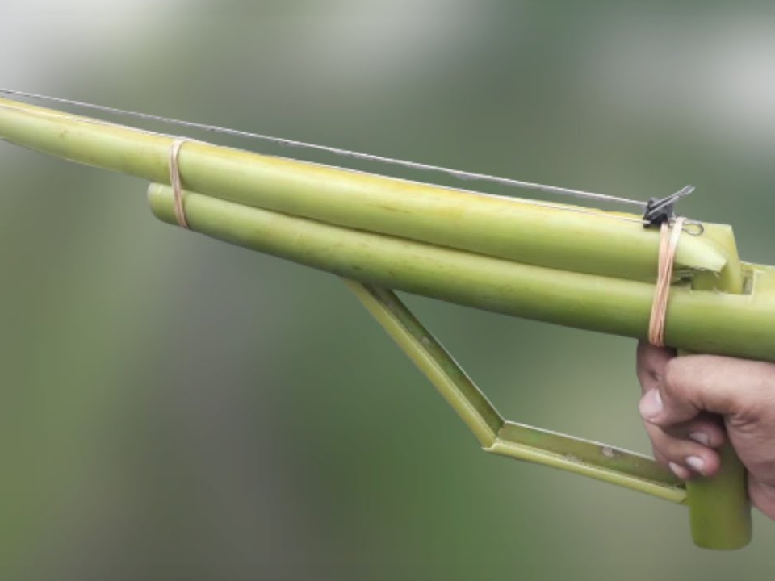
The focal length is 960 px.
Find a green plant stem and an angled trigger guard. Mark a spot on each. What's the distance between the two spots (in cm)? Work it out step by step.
Green plant stem: pixel (349, 194), depth: about 62.1 cm
Angled trigger guard: pixel (510, 430), depth: about 69.0 cm
Difference across the image: about 19.8 cm
Depth difference = 69.0 - 62.1 = 6.9 cm
Straight-line distance = sqrt(difference across the image^2 + depth difference^2) = sqrt(19.8^2 + 6.9^2) = 21.0 cm
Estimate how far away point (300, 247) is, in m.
0.664
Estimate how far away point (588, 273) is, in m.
0.571
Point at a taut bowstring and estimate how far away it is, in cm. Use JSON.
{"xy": [651, 208], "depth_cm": 53.8}
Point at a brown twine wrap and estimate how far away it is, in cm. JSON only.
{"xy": [663, 279], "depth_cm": 54.5}
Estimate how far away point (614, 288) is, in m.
0.563
